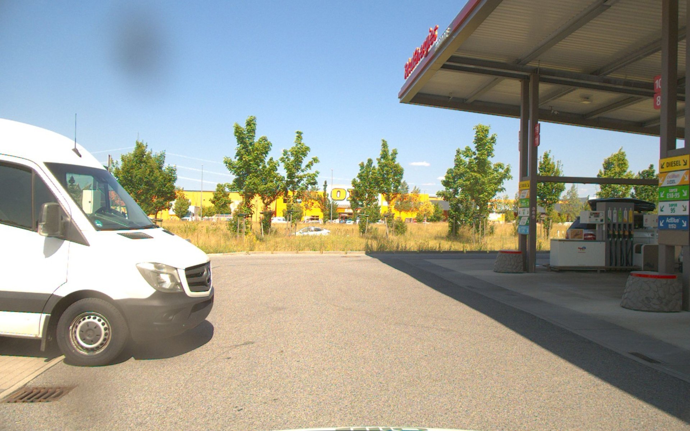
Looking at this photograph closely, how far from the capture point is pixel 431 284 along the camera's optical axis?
13.7 m

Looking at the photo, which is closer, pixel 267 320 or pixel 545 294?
pixel 267 320

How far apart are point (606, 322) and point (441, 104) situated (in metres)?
14.8

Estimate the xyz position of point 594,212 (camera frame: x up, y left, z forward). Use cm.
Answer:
(-1, -723, 1723)

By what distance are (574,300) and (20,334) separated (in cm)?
937

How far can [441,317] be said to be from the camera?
357 inches

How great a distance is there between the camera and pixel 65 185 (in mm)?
6417

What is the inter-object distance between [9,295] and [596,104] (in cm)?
2038

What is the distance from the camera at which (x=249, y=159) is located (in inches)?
1171

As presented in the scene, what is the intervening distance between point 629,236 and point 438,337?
11989 mm

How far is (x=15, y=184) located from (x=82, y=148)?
3.31ft

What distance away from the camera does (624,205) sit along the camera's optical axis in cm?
1730

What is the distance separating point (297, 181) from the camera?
3442 centimetres

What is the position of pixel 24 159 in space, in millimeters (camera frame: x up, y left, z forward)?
(533, 3490, 6205)

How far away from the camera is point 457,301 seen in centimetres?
1075

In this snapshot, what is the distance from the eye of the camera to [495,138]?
3153 cm

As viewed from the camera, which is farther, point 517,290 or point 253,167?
point 253,167

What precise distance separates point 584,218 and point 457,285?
629 cm

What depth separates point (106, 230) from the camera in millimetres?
6202

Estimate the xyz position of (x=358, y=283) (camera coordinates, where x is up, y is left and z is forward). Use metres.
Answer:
(-1.64, -0.19, 13.93)

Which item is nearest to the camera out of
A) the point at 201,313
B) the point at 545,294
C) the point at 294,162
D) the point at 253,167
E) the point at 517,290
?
the point at 201,313

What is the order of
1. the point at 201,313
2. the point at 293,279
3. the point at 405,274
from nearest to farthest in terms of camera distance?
the point at 201,313 < the point at 293,279 < the point at 405,274

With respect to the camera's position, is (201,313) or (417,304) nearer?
(201,313)
